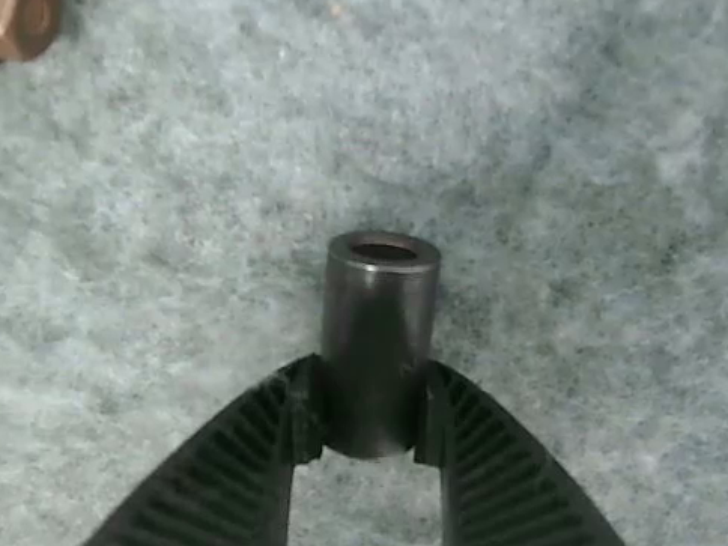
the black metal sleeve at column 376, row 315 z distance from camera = 10.7 centimetres
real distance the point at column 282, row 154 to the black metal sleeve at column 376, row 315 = 3.5 centimetres
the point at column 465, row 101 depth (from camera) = 11.7 centimetres
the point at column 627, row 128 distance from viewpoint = 11.6 centimetres
